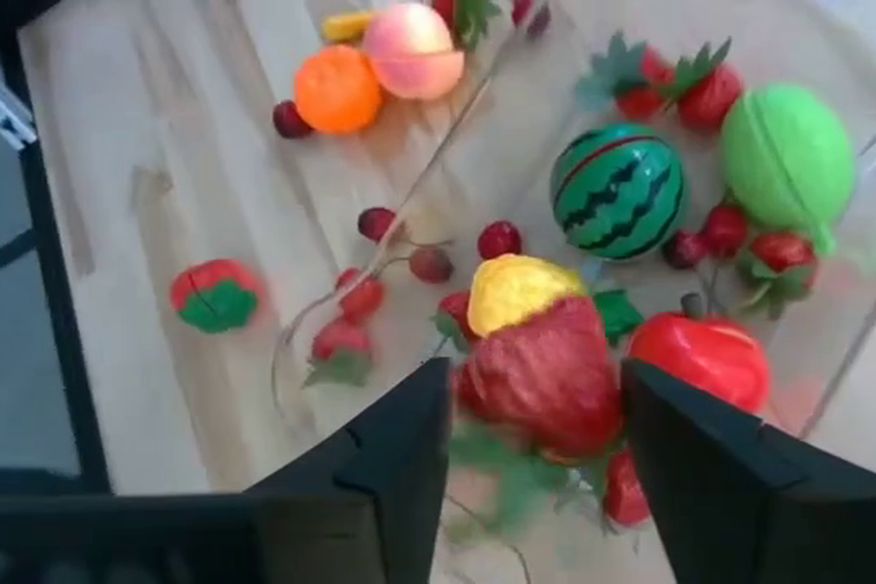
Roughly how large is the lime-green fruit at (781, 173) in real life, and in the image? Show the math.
Physical span: about 6.2 cm
Opposite edges: (765, 228), (808, 89)
Span in the image = sqrt((808 - 765)^2 + (228 - 89)^2) = 145 px
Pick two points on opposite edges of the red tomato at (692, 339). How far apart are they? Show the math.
Physical span: about 5.1 cm
Opposite edges: (648, 319), (770, 376)
Span in the image = sqrt((770 - 648)^2 + (376 - 319)^2) = 135 px
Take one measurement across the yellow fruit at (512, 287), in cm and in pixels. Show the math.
Physical span: about 4.7 cm
Opposite edges: (468, 305), (563, 267)
Span in the image = sqrt((563 - 468)^2 + (305 - 267)^2) = 102 px
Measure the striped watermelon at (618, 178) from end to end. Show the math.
Physical span: about 5.9 cm
Opposite edges: (618, 124), (618, 260)
Span in the image = 260 - 124 = 136 px
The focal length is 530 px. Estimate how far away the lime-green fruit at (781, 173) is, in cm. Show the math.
Depth = focal length * physical span / span in the image = 530 * 6.2 / 145 = 22.7 cm
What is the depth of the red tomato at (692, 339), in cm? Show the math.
Depth = focal length * physical span / span in the image = 530 * 5.1 / 135 = 20.0 cm
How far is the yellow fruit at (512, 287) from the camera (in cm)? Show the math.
Depth = focal length * physical span / span in the image = 530 * 4.7 / 102 = 24.4 cm
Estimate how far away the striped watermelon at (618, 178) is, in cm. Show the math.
Depth = focal length * physical span / span in the image = 530 * 5.9 / 136 = 23.0 cm
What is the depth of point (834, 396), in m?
0.24
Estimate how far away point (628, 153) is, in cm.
22.0
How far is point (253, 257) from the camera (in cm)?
32.8
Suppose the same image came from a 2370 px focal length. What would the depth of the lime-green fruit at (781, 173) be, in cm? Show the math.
Depth = focal length * physical span / span in the image = 2370 * 6.2 / 145 = 101.3 cm
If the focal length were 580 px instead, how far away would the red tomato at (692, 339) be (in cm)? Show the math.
Depth = focal length * physical span / span in the image = 580 * 5.1 / 135 = 21.9 cm
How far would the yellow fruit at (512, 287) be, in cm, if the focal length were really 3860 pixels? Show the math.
Depth = focal length * physical span / span in the image = 3860 * 4.7 / 102 = 177.9 cm
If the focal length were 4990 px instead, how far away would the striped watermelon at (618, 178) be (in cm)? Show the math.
Depth = focal length * physical span / span in the image = 4990 * 5.9 / 136 = 216.5 cm
